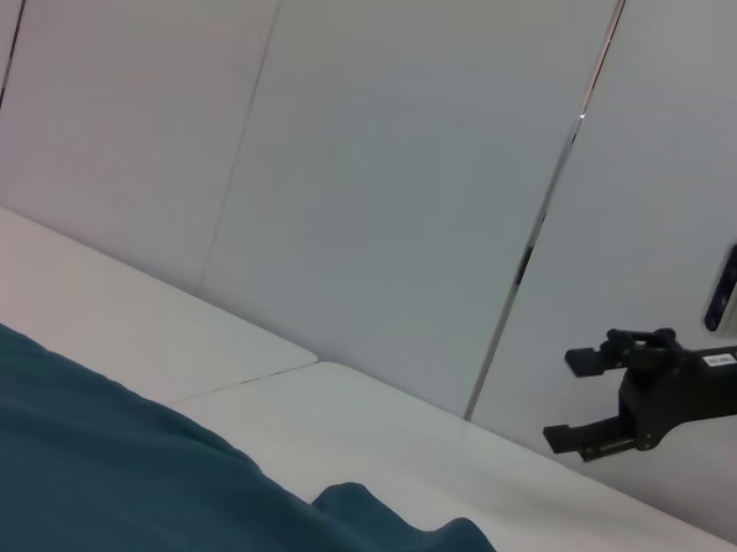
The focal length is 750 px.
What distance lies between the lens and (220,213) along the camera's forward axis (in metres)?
0.973

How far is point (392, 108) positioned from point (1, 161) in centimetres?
60.2

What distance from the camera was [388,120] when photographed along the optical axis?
87.2 centimetres

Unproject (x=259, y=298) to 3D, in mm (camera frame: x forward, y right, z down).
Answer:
(952, -139, 28)

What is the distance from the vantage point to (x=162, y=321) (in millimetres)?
832

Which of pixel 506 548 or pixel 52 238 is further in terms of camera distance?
pixel 52 238

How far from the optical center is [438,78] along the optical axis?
33.28 inches

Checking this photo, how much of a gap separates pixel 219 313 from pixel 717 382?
58.1 cm

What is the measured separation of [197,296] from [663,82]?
60.5 centimetres

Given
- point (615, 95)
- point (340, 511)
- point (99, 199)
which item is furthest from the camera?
point (99, 199)

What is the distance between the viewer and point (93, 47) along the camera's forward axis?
3.383 feet

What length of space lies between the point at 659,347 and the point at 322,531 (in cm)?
29.7

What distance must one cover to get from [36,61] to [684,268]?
34.94 inches

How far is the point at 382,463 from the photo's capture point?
65.5 cm

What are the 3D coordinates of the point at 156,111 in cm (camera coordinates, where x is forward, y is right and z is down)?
(100.1, -28.1, -21.8)

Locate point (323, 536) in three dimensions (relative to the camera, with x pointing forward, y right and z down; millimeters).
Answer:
(467, -28, 162)

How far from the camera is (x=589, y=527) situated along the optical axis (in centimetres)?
66.4

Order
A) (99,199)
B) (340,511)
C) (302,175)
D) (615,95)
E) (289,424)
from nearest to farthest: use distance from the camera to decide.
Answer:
(340,511)
(289,424)
(615,95)
(302,175)
(99,199)

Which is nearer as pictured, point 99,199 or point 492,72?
point 492,72

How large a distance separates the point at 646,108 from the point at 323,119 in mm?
361

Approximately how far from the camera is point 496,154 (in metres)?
0.822

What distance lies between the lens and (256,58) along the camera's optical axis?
94.3cm
